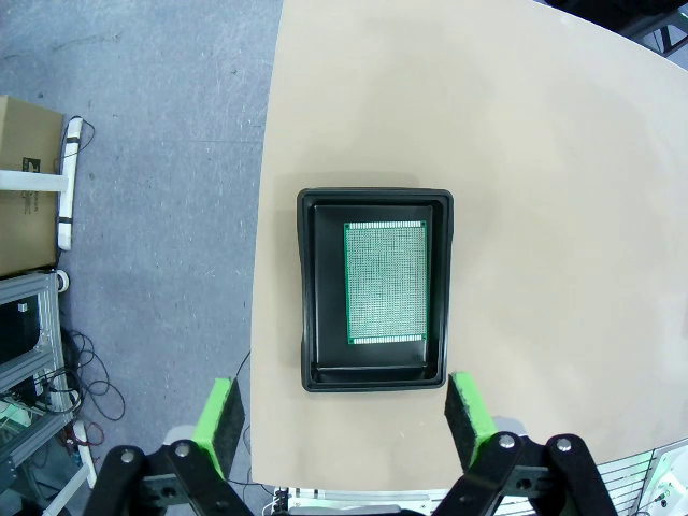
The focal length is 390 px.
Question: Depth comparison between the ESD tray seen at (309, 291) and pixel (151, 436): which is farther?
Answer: pixel (151, 436)

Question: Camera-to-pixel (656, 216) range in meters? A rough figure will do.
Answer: 0.38

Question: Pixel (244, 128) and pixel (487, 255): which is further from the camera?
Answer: pixel (244, 128)

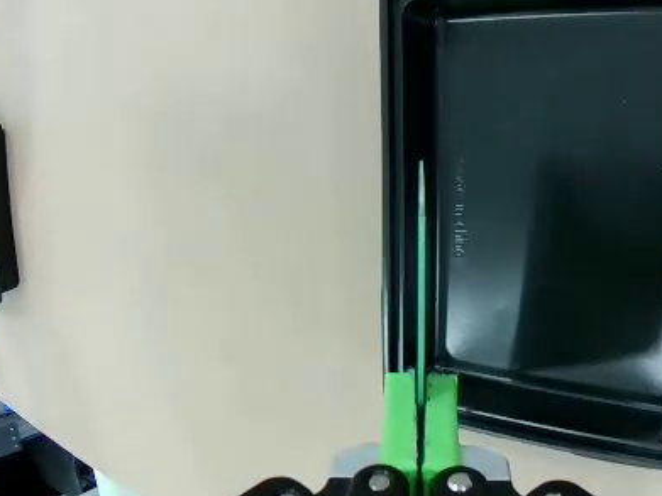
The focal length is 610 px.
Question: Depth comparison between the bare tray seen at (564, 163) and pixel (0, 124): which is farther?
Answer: pixel (0, 124)

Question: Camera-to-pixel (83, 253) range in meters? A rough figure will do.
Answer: 0.48

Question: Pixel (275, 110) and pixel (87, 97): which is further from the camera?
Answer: pixel (87, 97)

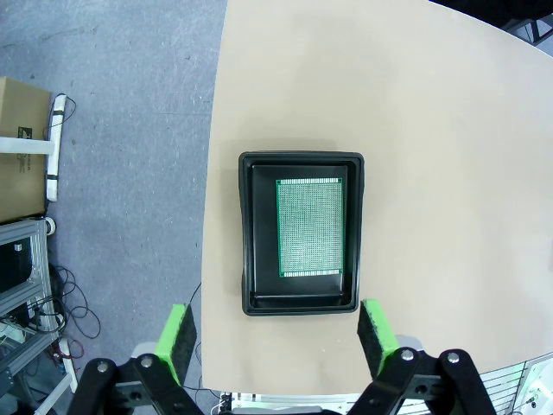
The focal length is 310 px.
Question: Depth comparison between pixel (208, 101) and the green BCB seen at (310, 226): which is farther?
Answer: pixel (208, 101)

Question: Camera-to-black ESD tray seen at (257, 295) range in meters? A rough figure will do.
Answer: 0.38

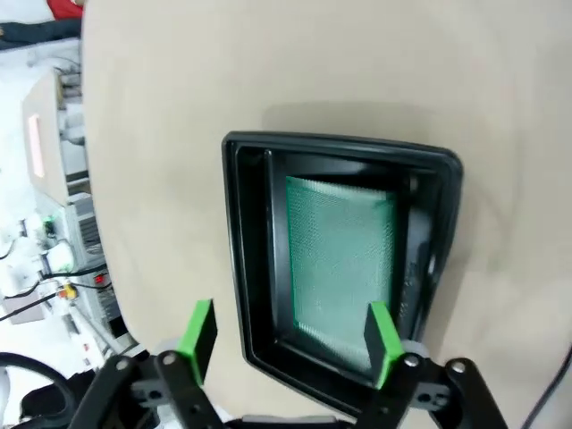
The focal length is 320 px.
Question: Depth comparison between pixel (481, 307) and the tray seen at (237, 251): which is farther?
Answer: tray seen at (237, 251)

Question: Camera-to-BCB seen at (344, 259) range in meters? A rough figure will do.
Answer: 0.20

